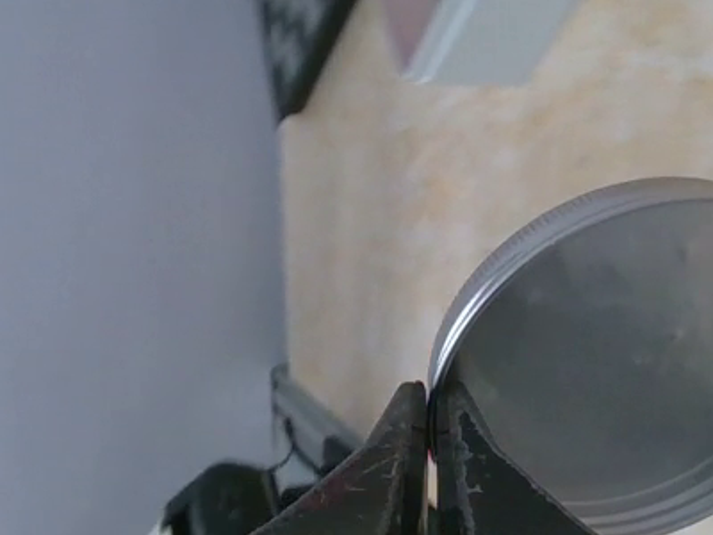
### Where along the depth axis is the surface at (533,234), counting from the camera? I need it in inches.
About 5.1in.

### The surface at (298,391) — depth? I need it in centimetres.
About 81.1cm.

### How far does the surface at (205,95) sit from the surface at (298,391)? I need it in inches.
About 12.9in.

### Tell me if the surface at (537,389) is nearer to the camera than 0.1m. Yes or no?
No.

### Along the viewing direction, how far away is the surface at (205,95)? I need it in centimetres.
About 85.0cm.

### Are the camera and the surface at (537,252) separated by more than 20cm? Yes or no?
No.

